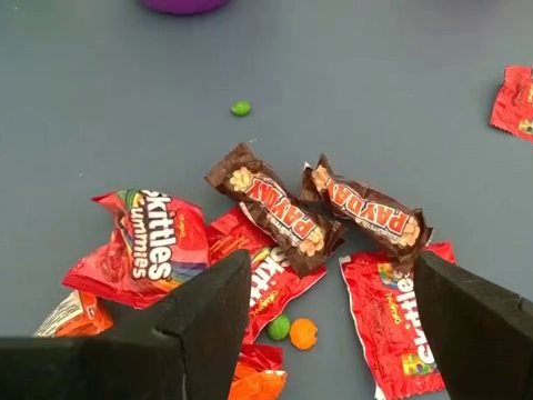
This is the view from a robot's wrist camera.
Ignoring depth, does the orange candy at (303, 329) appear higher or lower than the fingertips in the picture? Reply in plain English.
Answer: The orange candy at (303, 329) is lower in the picture.
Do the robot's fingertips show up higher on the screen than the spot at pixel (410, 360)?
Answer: Yes.
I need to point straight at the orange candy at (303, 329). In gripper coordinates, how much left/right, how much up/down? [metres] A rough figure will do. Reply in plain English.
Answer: Aligning the claw with the orange candy at (303, 329) in the end effector's frame takes 0.01 meters left and 0.08 meters down.
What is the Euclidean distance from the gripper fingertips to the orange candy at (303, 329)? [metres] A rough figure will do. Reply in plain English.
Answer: The fingertips are 0.11 meters from the orange candy at (303, 329).
